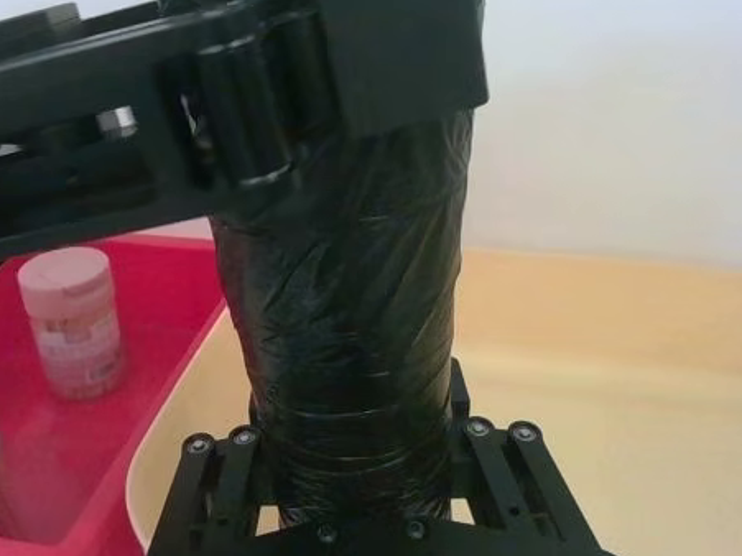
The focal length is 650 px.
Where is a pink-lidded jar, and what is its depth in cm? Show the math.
Pixel: (73, 321)
Opposite edges: (34, 333), (117, 314)
Size in pixels = √((117 - 34)² + (333 - 314)²) = 85 px
Real size ≈ 4.6 cm
Distance from the camera = focal length · real size / size in pixels = 650 · 4.6 / 85 = 35.2 cm
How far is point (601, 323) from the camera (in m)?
0.403
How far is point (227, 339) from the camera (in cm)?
33.2
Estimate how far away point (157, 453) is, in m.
0.257
